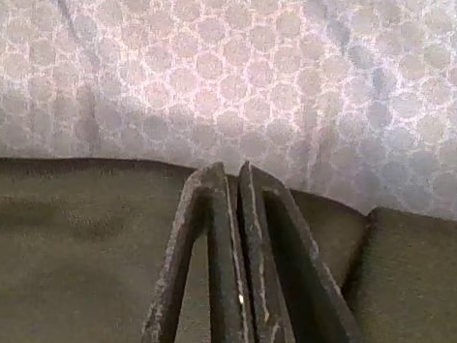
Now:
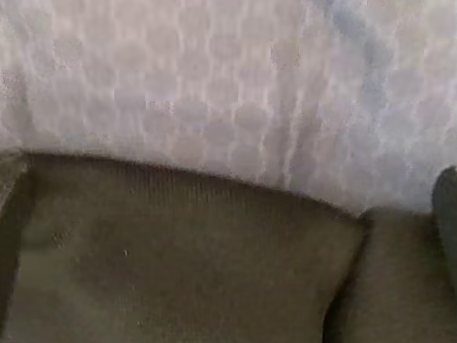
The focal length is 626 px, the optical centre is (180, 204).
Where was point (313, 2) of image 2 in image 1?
[332, 40]
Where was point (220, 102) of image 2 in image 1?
[255, 119]
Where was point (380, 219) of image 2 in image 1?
[383, 217]
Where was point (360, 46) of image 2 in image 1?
[370, 75]
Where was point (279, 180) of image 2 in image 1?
[302, 184]
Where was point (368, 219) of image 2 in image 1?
[373, 216]
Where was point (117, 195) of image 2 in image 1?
[171, 192]
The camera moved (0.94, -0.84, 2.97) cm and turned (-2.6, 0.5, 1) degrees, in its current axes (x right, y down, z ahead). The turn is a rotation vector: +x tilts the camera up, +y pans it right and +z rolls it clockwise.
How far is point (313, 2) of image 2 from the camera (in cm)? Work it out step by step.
In image 1: (332, 40)
Lens distortion: small
Without the rotation = (332, 40) rotated by (2.6, -0.5, -1) degrees = (325, 7)
Shift in x = 325 - 313 = 12 px
Pixels from centre = 325 - 180 = 145 px
Depth = (focal length × move right - pixels from centre × move ahead) / shift = (626 × 0.94 - 145 × 2.97) / 12 = (588.44 - 430.65) / 12 = 157.79 / 12 = 13.1 cm
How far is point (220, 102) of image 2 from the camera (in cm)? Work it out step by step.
In image 1: (255, 119)
Lens distortion: small
Without the rotation = (255, 119) rotated by (2.6, -0.5, -1) degrees = (248, 89)
Shift in x = 248 - 220 = 28 px
Pixels from centre = 248 - 180 = 68 px
Depth = (focal length × move right - pixels from centre × move ahead) / shift = (626 × 0.94 - 68 × 2.97) / 28 = (588.44 - 201.96) / 28 = 386.48 / 28 = 13.8 cm
